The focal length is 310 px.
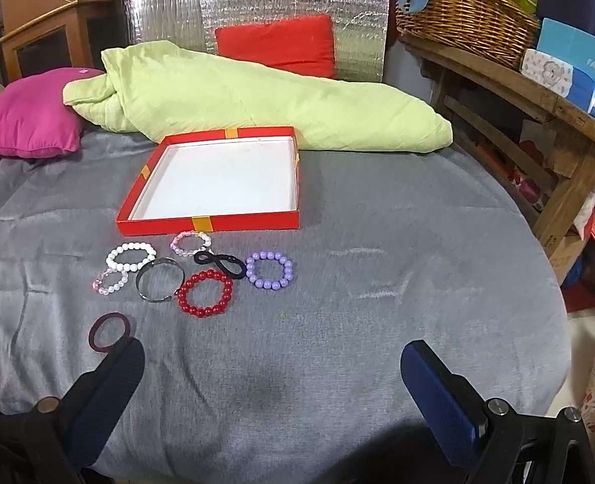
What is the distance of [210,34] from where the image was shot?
92.5cm

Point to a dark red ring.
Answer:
(108, 331)

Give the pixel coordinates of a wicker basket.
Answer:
(467, 15)

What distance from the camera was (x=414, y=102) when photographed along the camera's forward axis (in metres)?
0.575

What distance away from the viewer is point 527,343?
304 millimetres

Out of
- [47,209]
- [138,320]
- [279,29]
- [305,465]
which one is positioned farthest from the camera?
[279,29]

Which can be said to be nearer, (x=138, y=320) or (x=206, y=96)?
(x=138, y=320)

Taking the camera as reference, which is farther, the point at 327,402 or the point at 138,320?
the point at 138,320

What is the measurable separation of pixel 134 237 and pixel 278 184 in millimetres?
234

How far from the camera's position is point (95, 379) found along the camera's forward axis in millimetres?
69

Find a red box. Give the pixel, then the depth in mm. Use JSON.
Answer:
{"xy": [210, 222], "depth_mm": 398}

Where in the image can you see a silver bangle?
(160, 281)

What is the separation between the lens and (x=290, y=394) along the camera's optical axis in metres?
0.266

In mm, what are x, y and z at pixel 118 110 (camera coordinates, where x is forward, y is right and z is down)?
(539, -377, -287)

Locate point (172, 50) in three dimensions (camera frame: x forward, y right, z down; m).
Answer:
(0.628, -0.305, -0.492)

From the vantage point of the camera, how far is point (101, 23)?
0.761 metres

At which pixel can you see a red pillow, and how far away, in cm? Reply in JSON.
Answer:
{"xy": [276, 43], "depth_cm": 90.7}

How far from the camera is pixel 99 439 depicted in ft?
0.200

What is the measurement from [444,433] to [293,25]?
1151mm

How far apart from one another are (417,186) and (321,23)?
0.771 m

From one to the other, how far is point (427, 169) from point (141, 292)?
0.546 meters

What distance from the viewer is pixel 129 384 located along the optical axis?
85 mm
